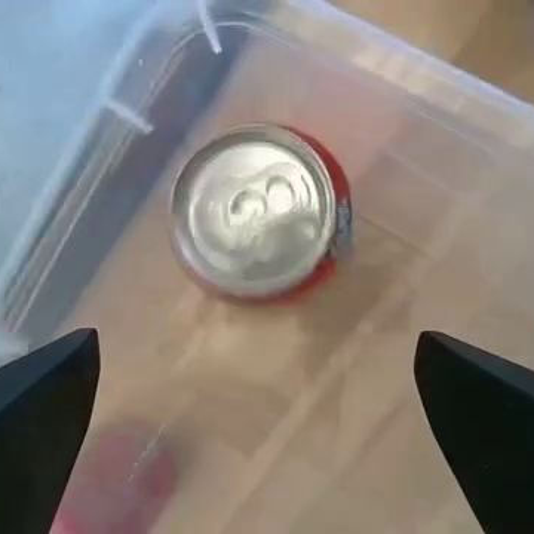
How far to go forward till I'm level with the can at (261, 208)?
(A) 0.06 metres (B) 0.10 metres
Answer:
(A) 0.06 metres
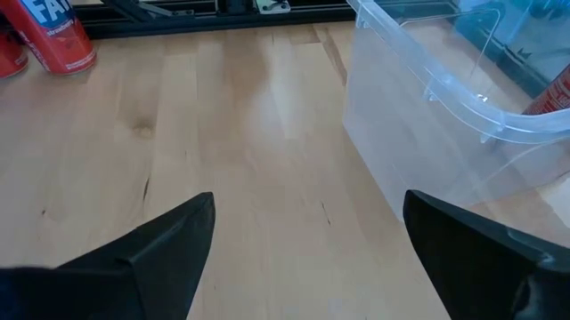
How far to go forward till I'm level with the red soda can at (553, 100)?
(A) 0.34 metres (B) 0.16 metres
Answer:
(B) 0.16 metres
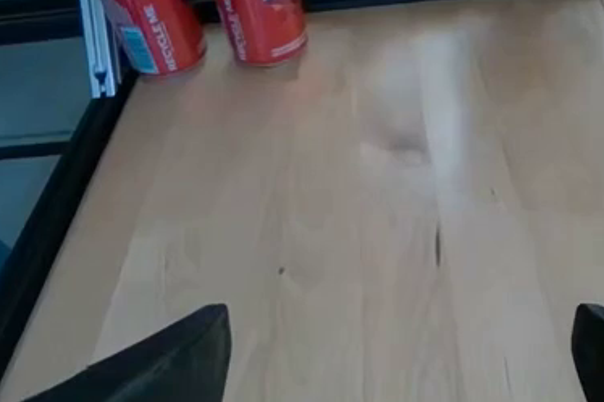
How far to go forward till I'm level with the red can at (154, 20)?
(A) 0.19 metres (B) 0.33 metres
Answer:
(B) 0.33 metres
